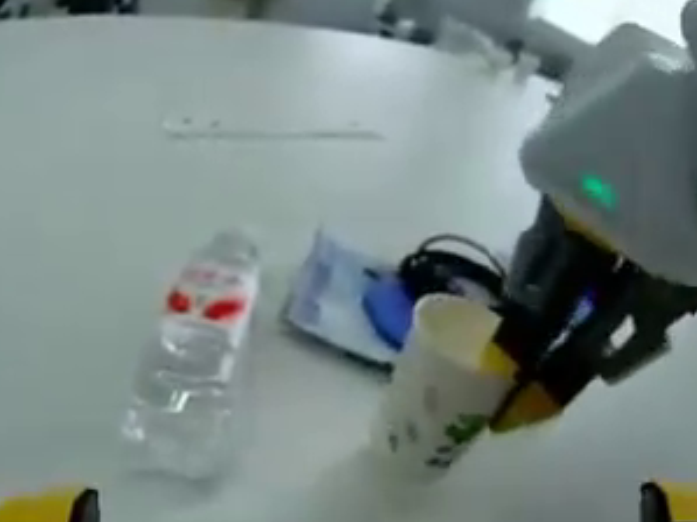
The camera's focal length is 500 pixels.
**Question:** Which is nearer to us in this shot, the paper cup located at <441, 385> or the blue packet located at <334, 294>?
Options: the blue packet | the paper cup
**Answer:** the paper cup

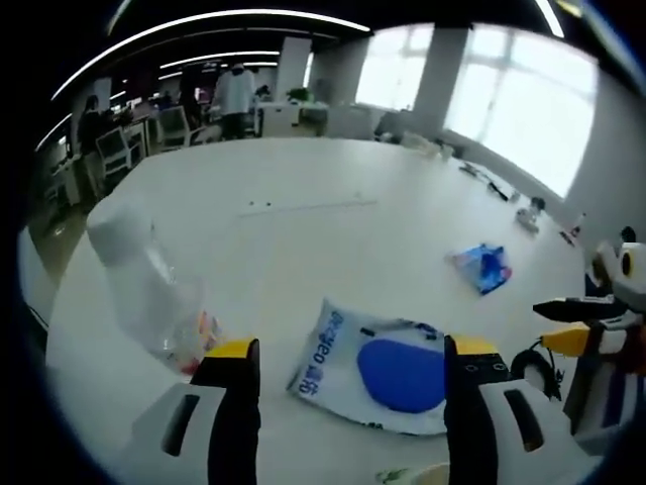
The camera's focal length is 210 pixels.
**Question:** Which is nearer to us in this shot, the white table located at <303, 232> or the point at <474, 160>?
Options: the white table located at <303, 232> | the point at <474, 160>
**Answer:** the white table located at <303, 232>

